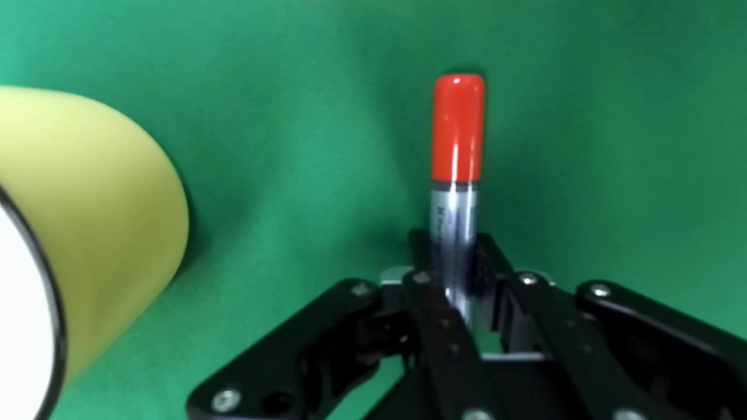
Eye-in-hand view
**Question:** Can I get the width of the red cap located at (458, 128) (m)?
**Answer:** I'd say 0.018 metres.

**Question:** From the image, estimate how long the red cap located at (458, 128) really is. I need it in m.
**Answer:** It's 0.037 metres long.

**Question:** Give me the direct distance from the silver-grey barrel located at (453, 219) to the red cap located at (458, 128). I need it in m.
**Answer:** 0.032 metres

